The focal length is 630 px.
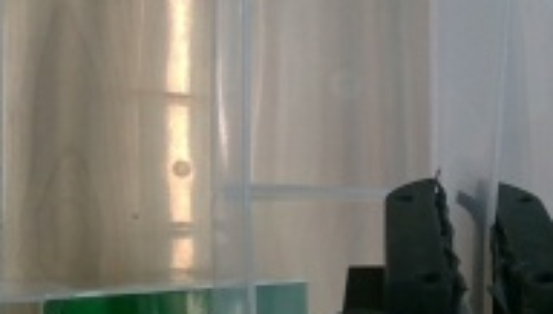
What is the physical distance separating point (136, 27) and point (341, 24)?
0.094 m

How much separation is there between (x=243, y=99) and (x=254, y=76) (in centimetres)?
1.2

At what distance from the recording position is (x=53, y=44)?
0.855 feet

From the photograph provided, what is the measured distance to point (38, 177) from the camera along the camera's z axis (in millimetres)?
252

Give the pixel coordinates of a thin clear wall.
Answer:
(470,136)

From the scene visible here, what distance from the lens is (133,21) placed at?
0.894 ft

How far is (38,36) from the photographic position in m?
0.259

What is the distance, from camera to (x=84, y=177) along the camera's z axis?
0.257 metres

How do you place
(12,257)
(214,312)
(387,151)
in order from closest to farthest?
(214,312) < (12,257) < (387,151)

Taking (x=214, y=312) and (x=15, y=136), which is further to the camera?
(x=15, y=136)

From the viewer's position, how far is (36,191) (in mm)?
251

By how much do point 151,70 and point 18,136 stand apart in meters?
0.055

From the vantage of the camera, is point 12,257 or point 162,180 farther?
point 162,180

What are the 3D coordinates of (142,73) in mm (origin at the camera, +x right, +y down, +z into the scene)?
(-52, -33, 271)

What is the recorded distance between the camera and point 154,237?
10.34 inches

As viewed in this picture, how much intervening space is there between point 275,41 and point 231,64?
0.078 ft

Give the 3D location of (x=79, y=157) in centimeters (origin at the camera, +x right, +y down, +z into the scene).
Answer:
(-7.3, 0.1, 25.8)

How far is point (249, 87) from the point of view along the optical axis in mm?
286
